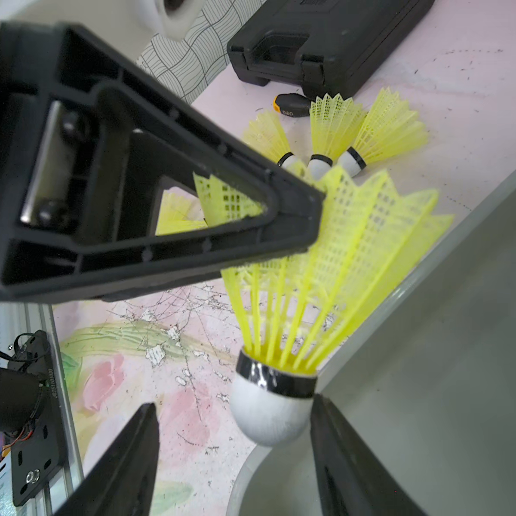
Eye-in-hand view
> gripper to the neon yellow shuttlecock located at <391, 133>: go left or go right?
Right, I think.
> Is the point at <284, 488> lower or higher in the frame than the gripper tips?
In the frame, the point at <284, 488> appears lower than the gripper tips.
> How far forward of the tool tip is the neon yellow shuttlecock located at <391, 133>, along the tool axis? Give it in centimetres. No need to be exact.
About 23 centimetres, forward only.
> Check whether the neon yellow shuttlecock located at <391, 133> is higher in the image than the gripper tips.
Yes.
